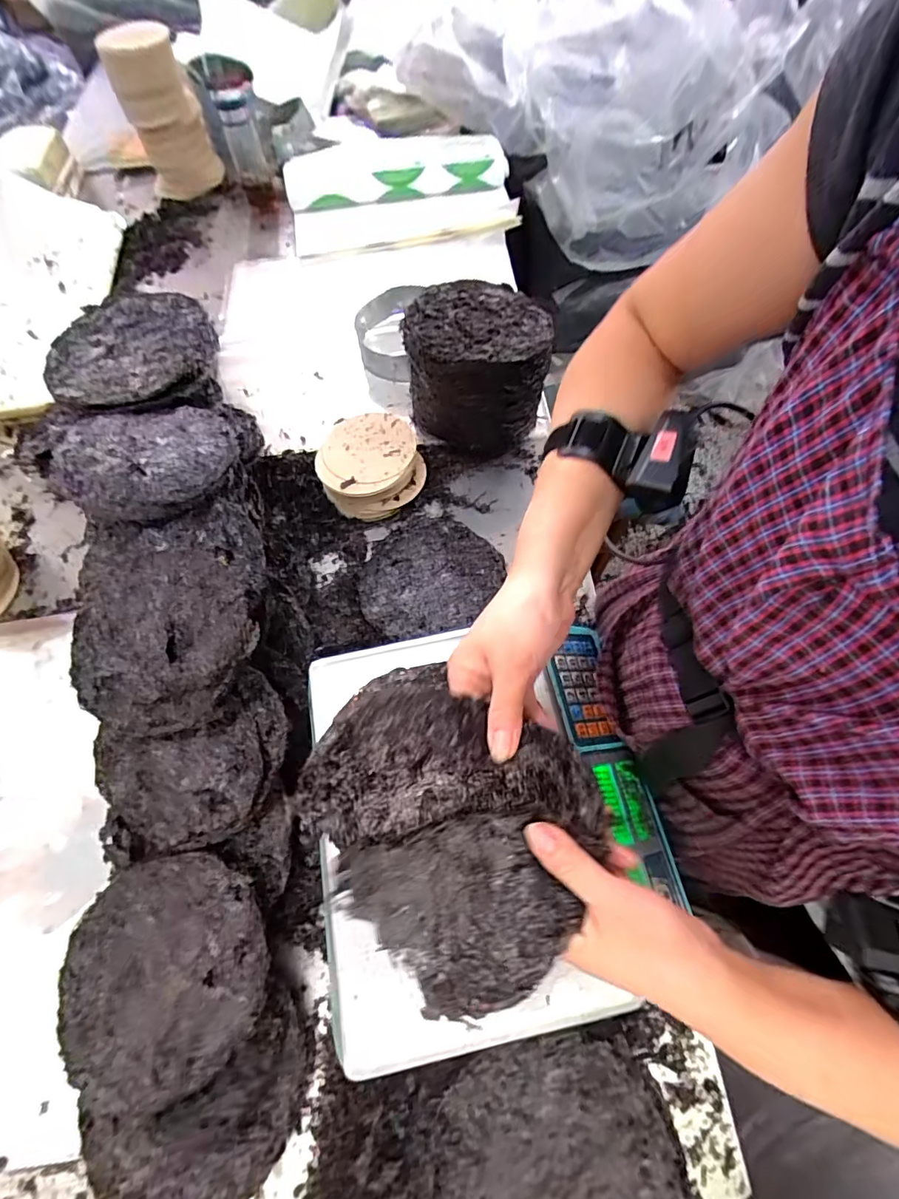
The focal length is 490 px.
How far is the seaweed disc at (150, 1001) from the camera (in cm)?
46.9
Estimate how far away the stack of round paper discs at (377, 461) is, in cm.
76.7
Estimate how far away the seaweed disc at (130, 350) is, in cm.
73.7
